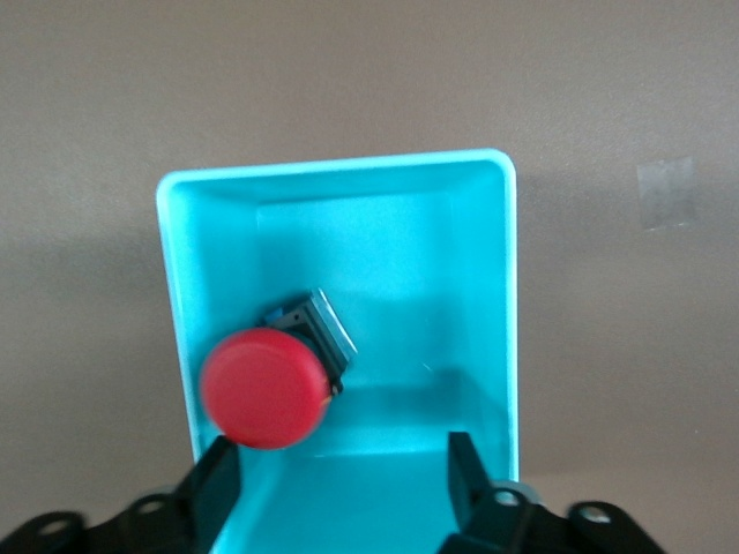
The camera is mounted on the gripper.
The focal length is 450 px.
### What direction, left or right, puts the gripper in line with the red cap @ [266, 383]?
left

